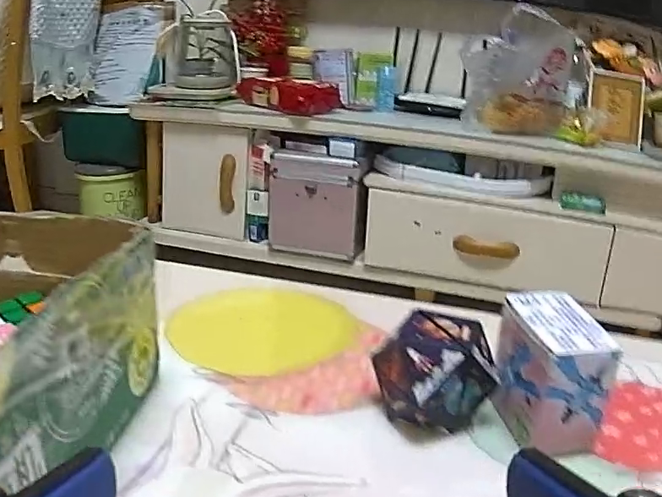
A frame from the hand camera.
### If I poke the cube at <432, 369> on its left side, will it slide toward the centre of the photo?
no

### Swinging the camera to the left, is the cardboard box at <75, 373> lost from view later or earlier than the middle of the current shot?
later

